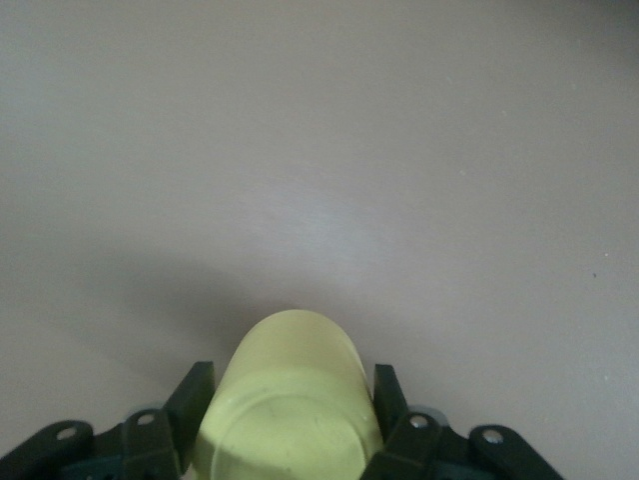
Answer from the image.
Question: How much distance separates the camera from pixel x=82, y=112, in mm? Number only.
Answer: 251

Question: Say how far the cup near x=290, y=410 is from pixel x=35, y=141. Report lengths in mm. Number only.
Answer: 246

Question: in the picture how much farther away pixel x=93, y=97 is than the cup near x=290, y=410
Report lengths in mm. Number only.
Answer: 128

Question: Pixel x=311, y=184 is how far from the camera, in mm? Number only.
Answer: 254

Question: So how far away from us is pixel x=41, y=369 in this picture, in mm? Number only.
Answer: 238

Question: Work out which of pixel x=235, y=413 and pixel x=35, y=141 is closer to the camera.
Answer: pixel x=235, y=413

